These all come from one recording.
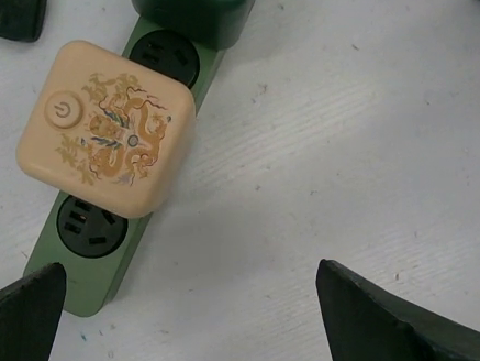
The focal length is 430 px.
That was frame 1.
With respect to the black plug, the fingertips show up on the right side of the frame.
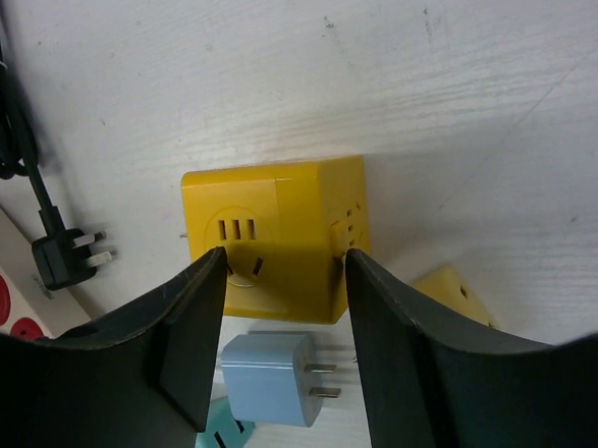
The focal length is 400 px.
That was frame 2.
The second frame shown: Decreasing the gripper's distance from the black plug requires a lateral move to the left.
